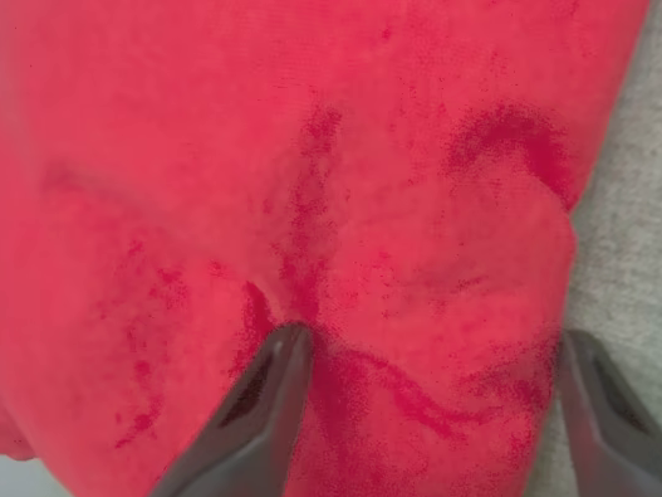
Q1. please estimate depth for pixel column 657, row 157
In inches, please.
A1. Roughly 3.6 inches from the viewpoint.

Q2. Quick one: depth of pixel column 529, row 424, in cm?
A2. Somewhere near 10.3 centimeters.

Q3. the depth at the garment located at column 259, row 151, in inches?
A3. Somewhere near 4.4 inches.

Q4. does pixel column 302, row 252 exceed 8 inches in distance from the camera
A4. no

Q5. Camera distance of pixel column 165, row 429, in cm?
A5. Close to 13.1 centimeters.

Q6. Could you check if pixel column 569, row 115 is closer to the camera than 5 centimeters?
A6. no

